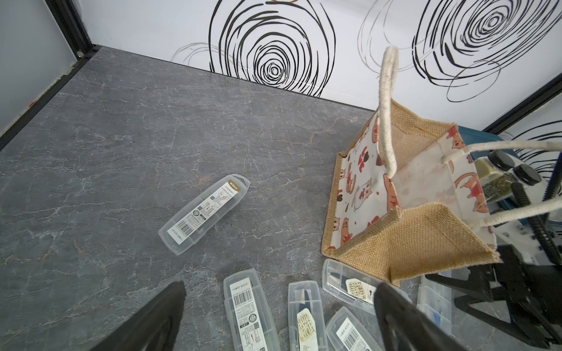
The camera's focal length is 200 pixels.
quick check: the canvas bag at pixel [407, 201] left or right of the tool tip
Pretty sure it's right.
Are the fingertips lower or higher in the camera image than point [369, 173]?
In the camera image, the fingertips appear lower than point [369, 173].
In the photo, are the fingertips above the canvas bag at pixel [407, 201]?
No.
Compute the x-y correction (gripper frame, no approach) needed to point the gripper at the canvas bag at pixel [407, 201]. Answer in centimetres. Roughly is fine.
You'd move 23 centimetres to the right and 10 centimetres down.
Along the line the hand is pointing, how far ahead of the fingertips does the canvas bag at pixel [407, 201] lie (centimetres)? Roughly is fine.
I'd say 23 centimetres.
